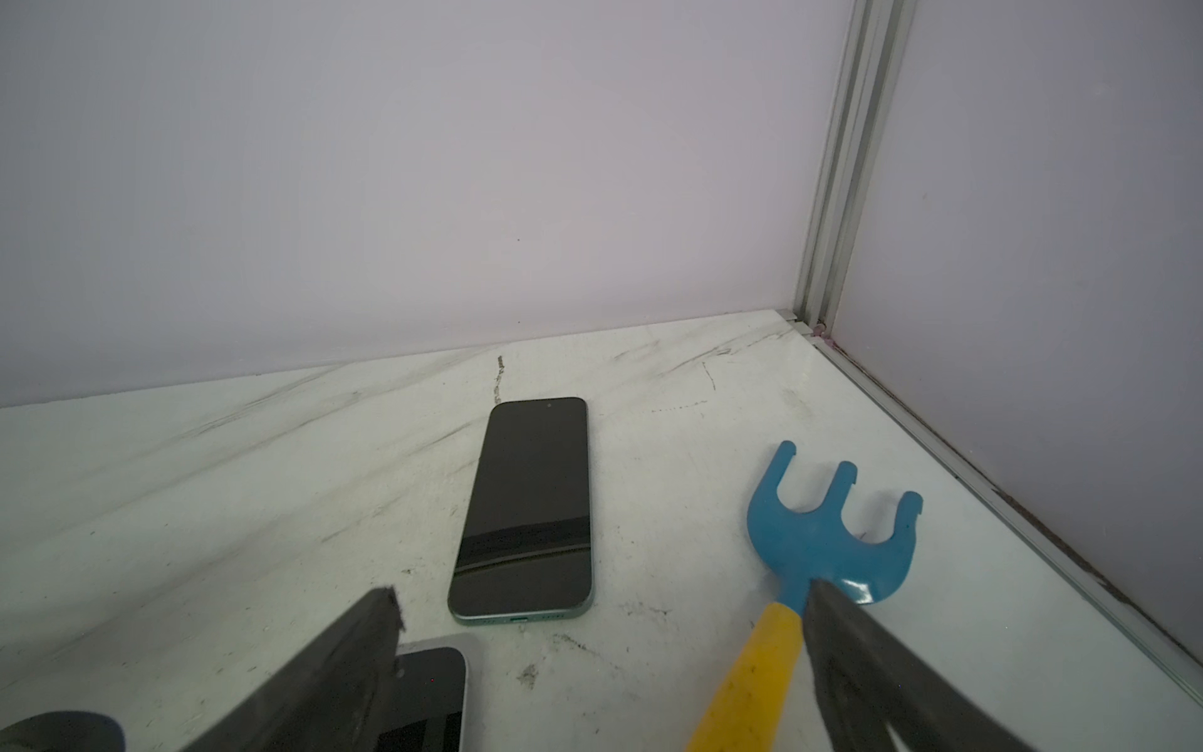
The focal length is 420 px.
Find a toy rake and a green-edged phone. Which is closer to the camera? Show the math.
Toy rake: pixel (828, 541), depth ≈ 20.0 cm
Green-edged phone: pixel (524, 514), depth ≈ 23.9 cm
Compare the depths: 20.0 < 23.9
Closer: toy rake
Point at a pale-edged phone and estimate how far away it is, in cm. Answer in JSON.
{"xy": [427, 691], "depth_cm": 17.0}
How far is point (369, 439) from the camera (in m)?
0.306
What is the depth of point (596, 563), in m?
0.222
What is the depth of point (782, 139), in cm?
38.4
